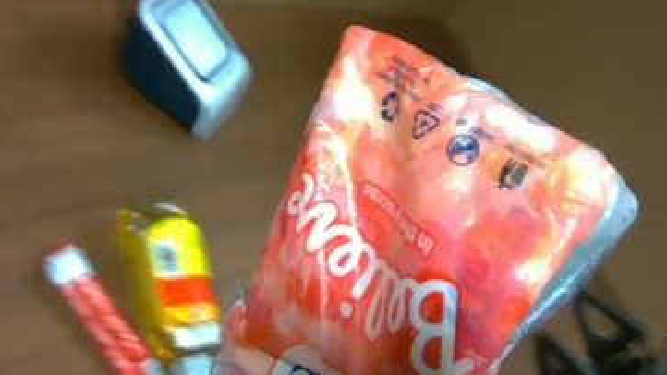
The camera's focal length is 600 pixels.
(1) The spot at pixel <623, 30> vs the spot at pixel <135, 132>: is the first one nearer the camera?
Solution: no
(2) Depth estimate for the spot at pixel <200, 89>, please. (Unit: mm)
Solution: 582
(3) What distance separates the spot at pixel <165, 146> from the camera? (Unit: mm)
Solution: 606
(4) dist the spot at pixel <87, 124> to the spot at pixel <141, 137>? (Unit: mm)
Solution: 47
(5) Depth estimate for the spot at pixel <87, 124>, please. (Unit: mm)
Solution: 569
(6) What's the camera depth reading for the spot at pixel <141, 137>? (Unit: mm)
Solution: 596
